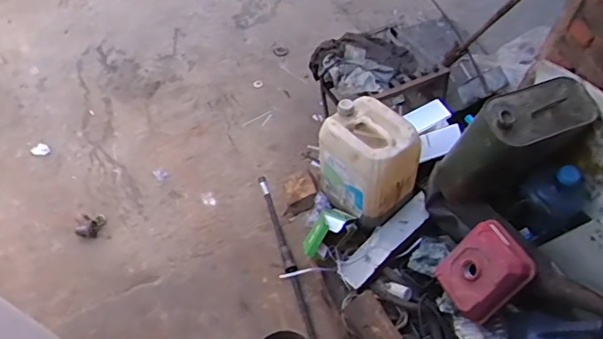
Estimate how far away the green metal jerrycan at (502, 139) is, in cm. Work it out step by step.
Edges: (429, 195), (581, 85)
Real size ≈ 54.2 cm
Apparent size = √((581 − 429)² + (195 − 85)²) = 188 px
Focal length ≈ 510 px
Distance from the camera = focal length × real size / apparent size = 510 × 54.2 / 188 = 147.0 cm
